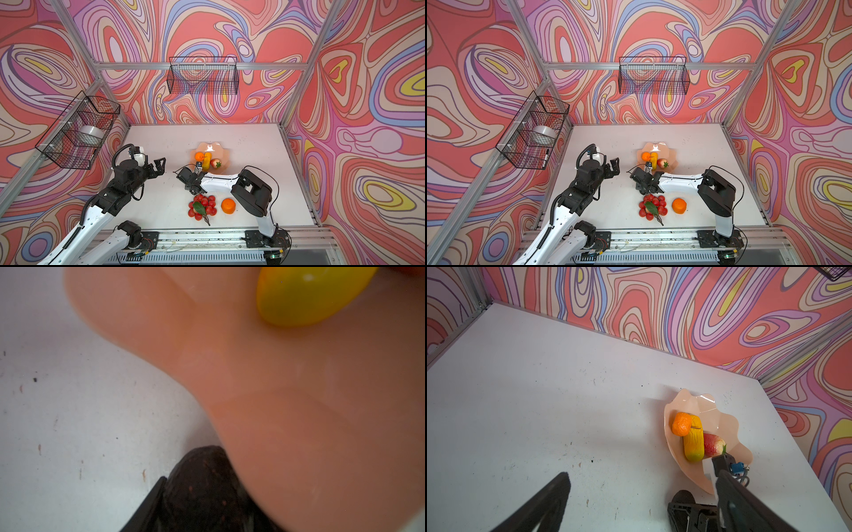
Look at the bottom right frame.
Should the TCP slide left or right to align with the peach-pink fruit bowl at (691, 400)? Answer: right
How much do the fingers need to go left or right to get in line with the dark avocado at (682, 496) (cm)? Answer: 9 cm right
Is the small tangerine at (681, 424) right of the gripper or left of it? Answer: right
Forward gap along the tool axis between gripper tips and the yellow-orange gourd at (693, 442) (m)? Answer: approximately 0.22 m
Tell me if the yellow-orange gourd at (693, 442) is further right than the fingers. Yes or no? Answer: yes
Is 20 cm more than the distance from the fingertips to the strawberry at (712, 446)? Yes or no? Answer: no
